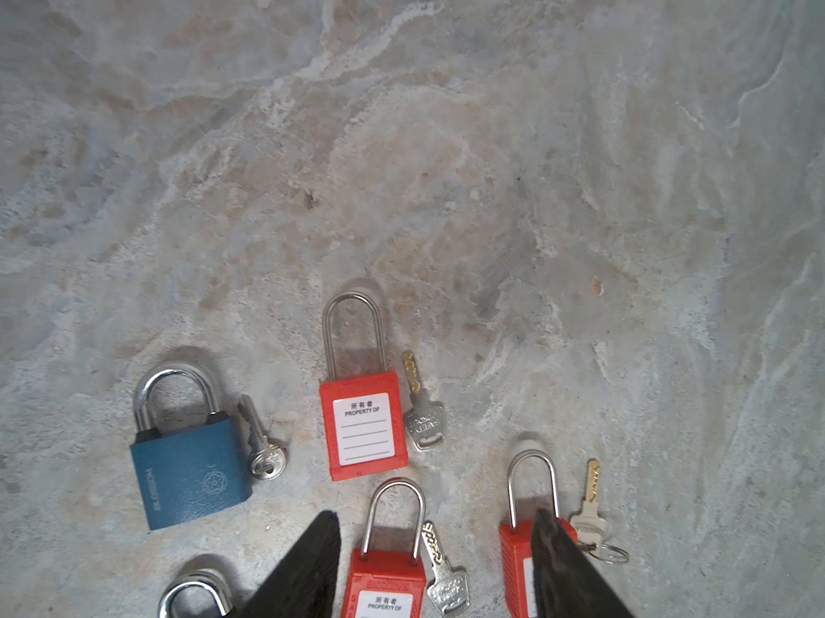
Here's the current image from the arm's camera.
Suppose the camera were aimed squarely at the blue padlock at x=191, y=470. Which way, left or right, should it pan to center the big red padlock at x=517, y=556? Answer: right
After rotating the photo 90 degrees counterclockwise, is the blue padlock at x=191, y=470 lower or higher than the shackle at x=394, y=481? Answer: lower
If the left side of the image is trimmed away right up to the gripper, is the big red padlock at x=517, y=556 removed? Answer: no
